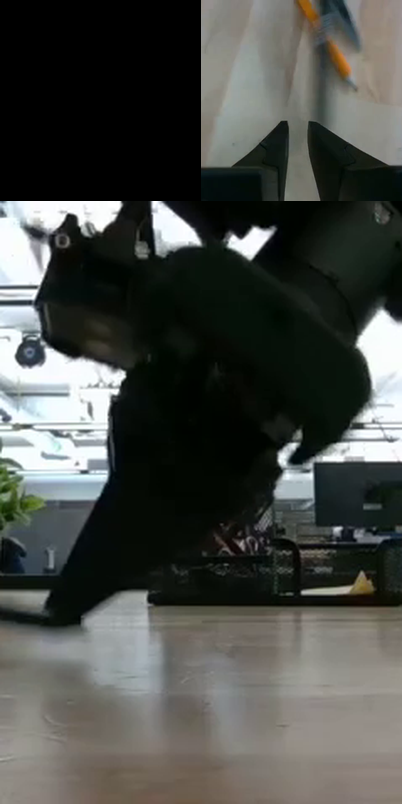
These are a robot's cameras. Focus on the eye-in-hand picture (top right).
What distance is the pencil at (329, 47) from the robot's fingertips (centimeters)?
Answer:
~7 centimeters
